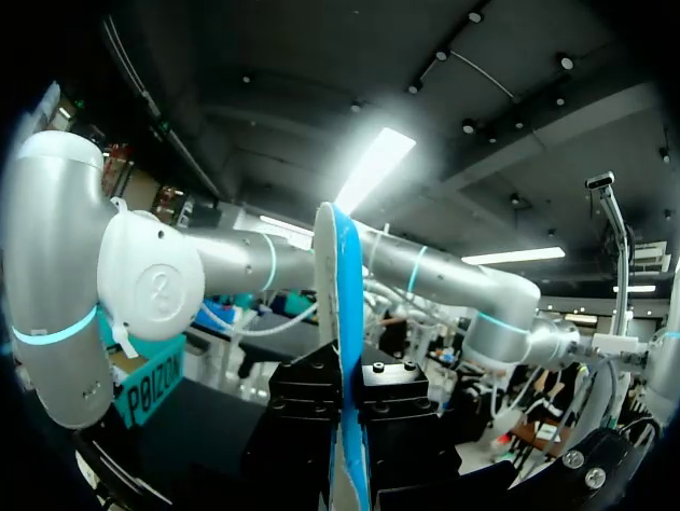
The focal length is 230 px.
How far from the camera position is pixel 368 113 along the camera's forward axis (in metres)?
1.998

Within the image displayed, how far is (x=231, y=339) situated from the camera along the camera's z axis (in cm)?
121.8

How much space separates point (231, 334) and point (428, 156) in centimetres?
254.8

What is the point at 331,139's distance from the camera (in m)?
2.553

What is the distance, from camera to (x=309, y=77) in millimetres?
1693

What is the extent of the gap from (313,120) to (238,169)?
242.9 cm

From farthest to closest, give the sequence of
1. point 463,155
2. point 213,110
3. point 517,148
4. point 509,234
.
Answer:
point 509,234, point 213,110, point 463,155, point 517,148

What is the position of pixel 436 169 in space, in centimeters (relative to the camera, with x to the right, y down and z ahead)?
(114.7, -103.3, 241.5)

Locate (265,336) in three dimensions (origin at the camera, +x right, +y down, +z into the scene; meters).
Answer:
(-0.525, 0.565, 1.467)

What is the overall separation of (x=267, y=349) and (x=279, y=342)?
23.7 centimetres

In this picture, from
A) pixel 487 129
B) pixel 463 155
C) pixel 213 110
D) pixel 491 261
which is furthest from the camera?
pixel 491 261

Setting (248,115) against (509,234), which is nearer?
(248,115)

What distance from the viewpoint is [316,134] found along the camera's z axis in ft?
8.171

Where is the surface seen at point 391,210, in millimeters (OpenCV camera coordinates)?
(799, -697, 3434)

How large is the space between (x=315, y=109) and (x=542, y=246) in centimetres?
381.3

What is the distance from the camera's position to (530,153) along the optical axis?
123.2 cm

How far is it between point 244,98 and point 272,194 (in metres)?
2.728

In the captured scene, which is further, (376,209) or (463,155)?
(376,209)

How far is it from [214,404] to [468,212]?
3.484 meters

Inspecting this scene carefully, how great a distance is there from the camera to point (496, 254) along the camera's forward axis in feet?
10.423

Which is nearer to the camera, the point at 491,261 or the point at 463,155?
the point at 463,155

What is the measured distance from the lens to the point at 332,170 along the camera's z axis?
10.549 ft

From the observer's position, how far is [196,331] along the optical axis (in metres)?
1.180
